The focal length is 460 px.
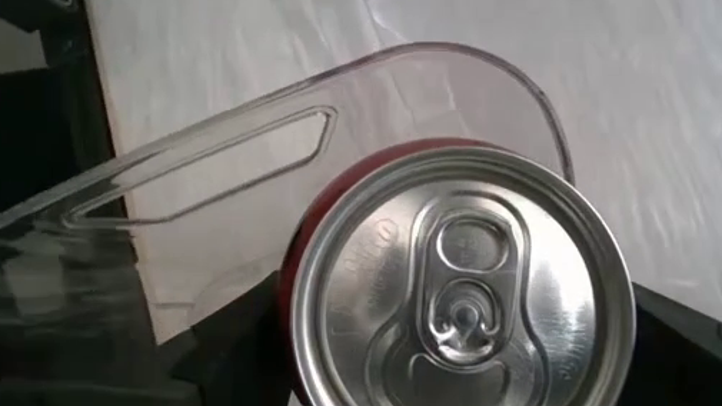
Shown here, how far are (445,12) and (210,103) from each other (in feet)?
0.404

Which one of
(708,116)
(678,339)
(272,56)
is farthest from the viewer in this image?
(272,56)

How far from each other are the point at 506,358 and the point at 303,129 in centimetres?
17.3

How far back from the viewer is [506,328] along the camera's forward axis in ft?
0.232

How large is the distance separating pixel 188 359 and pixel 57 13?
248 mm

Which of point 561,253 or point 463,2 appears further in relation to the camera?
point 463,2

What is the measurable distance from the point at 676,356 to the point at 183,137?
226mm

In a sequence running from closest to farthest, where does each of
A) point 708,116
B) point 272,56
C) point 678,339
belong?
point 678,339
point 708,116
point 272,56

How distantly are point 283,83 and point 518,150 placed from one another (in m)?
0.117

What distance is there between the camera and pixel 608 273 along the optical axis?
0.072 metres

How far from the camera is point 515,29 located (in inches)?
8.31

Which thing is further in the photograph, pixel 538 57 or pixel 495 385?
pixel 538 57

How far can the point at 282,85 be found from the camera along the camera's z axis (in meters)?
0.231

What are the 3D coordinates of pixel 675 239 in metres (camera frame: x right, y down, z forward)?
(0.134, 0.016, 0.186)

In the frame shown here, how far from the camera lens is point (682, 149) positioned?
0.190 metres

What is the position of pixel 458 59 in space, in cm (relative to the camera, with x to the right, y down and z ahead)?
(4.6, -6.7, 21.5)

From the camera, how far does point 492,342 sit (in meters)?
0.070

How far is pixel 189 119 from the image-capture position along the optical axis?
23.9 centimetres

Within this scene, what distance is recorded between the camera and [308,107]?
227 millimetres

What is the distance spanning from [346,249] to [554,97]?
165 mm

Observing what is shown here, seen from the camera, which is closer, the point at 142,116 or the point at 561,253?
the point at 561,253

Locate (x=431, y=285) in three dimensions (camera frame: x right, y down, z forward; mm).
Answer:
(11, 13, 72)

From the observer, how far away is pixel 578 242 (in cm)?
7.3
